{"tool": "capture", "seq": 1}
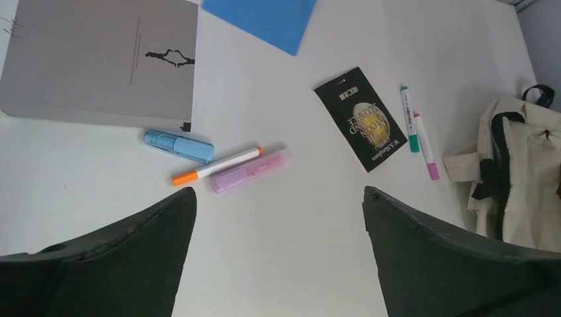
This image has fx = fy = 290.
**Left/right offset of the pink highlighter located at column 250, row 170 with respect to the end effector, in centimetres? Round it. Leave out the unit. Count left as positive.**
4

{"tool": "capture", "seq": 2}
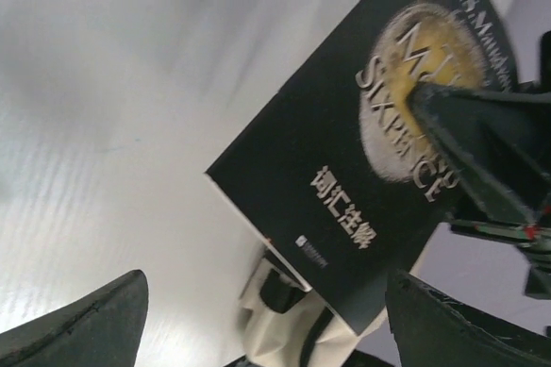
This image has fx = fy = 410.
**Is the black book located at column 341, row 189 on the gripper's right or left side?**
right

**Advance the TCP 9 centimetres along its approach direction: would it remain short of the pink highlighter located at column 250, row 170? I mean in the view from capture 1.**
yes

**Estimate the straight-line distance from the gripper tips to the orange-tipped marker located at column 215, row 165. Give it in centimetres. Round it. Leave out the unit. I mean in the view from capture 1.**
23

